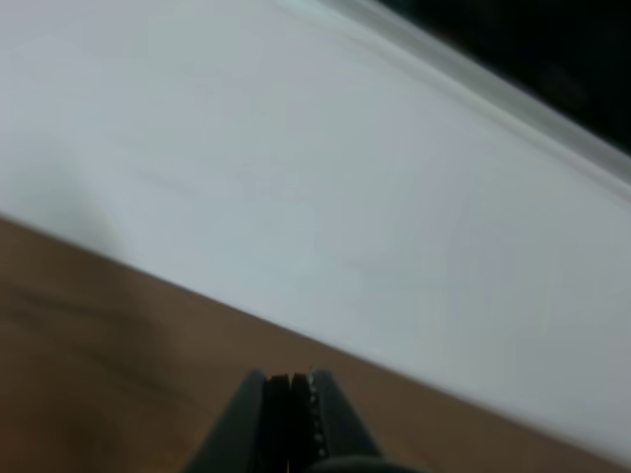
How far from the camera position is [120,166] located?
0.462 meters

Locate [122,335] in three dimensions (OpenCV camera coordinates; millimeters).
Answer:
(-205, 105, 486)

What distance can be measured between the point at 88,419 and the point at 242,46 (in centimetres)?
35.8

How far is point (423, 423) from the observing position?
624 mm

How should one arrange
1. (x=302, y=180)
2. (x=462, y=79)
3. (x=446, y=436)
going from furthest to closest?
(x=446, y=436) → (x=302, y=180) → (x=462, y=79)

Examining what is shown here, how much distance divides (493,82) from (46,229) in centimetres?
49.3

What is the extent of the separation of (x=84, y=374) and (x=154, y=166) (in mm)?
214

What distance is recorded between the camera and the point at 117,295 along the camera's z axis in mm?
514

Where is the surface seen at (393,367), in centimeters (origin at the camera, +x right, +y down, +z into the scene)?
(10.5, 17.9, 64.8)

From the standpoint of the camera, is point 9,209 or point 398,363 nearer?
point 9,209

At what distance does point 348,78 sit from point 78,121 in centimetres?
25.9

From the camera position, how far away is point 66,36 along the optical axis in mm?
383

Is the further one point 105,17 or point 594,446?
point 594,446

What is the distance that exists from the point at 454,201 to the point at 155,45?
0.320 m

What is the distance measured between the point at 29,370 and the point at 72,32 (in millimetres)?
304

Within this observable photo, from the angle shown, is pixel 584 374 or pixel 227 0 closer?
pixel 227 0

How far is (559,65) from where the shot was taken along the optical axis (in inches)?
18.15

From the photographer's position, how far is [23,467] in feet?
1.194

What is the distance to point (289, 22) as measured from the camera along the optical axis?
1.237 ft

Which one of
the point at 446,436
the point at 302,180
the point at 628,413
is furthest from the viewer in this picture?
the point at 628,413

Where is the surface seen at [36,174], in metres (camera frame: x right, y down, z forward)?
(-0.293, -0.065, 0.471)

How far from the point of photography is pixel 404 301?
57.0 centimetres

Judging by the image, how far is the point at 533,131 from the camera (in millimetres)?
437
